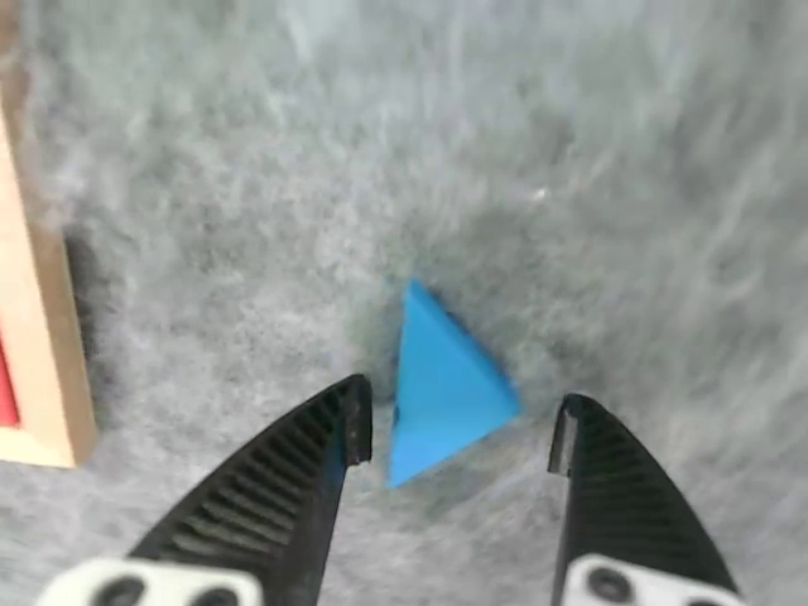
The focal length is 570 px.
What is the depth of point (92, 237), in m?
0.105
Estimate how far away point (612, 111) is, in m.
0.090
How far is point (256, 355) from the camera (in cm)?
11.6
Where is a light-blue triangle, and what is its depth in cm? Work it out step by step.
Pixel: (442, 380)
Edge pixels: (397, 382), (518, 393)
Apparent span = √((518 - 397)² + (393 - 382)²) = 121 px
Real span ≈ 2.5 cm
Depth = focal length × real span / apparent span = 570 × 2.5 / 121 = 11.8 cm
